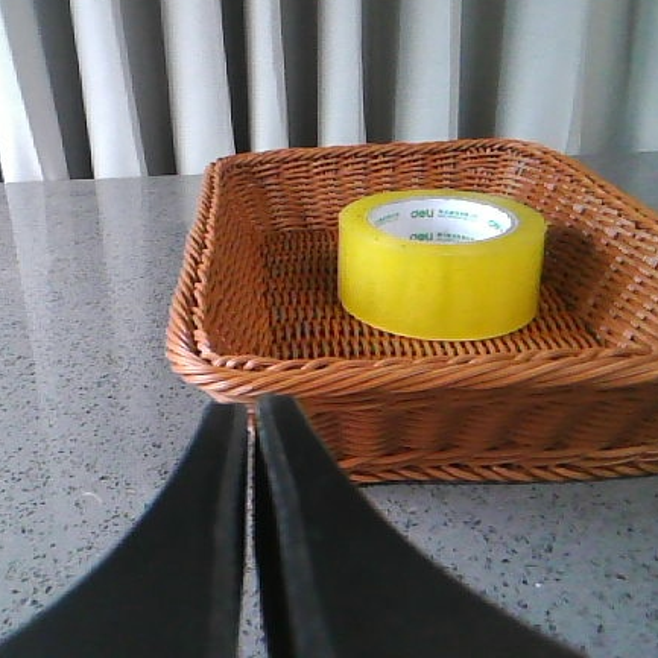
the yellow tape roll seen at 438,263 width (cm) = 10.5
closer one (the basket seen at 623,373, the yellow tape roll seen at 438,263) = basket
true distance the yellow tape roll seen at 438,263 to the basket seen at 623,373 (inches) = 5.2
